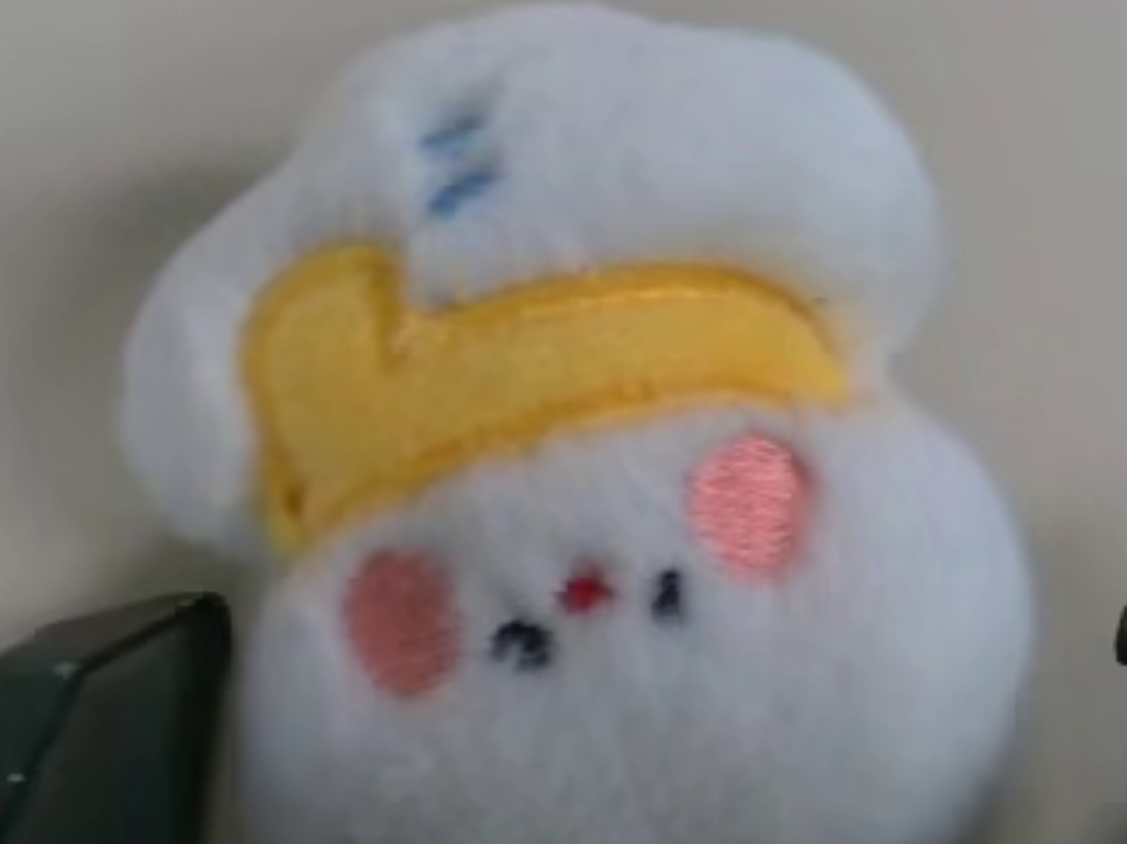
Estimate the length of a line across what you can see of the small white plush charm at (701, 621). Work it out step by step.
True span ≈ 5.5 cm
Edges: (241, 739), (1021, 540)
Span in the image = √((1021 - 241)² + (739 - 540)²) = 805 px
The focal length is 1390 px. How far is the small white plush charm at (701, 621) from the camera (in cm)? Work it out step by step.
Depth = focal length · true span / span in the image = 1390 · 5.5 / 805 = 9.5 cm
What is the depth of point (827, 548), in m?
0.089
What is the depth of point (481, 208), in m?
0.094
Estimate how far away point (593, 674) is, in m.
0.086
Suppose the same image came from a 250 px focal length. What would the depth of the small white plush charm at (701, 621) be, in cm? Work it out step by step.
Depth = focal length · true span / span in the image = 250 · 5.5 / 805 = 1.7 cm
